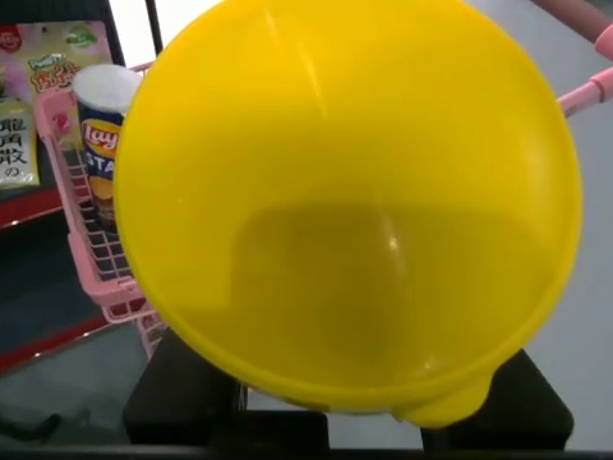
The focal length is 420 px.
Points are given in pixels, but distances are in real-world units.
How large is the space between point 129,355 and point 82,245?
2.382ft

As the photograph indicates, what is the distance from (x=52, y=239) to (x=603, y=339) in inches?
62.34

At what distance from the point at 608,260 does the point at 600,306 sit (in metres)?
0.204

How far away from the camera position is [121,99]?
38.6 cm

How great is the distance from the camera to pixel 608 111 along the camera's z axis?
6.445ft

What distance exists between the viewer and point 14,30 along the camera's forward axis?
23.41 inches

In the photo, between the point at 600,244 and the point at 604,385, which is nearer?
the point at 604,385

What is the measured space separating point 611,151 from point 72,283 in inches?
80.89

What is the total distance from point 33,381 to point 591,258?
1703mm

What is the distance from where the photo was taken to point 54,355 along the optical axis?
98.7 cm

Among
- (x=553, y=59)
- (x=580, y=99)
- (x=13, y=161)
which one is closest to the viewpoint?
(x=580, y=99)

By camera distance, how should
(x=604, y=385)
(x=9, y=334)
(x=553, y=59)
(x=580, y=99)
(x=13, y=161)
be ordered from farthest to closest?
(x=553, y=59), (x=604, y=385), (x=9, y=334), (x=13, y=161), (x=580, y=99)

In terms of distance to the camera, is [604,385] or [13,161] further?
[604,385]

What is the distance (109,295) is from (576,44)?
2.655m

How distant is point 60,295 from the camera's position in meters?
0.975

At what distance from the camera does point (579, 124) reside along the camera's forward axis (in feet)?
6.125

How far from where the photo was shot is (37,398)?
94.3 cm

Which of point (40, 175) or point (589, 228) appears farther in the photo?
point (589, 228)

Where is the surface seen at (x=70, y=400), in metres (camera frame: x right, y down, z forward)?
(-0.553, 0.400, 0.953)

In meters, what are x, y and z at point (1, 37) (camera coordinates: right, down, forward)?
(-0.445, -0.281, 0.591)

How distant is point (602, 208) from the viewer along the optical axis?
160.2cm

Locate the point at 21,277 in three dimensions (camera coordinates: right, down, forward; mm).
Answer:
(-690, 116, 977)

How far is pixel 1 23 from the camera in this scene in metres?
0.708
